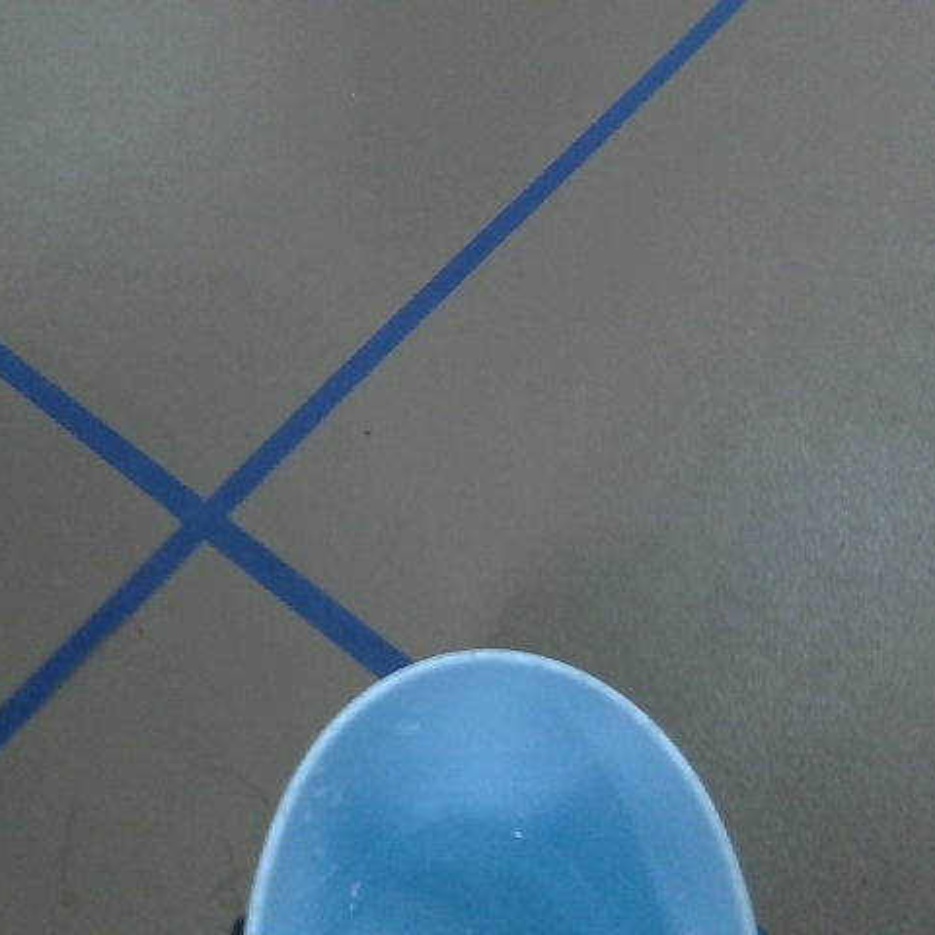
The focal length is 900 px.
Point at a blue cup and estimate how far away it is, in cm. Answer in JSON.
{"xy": [489, 793], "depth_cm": 17.6}
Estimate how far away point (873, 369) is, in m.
0.30
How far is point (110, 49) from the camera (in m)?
0.43
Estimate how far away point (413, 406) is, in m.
0.31
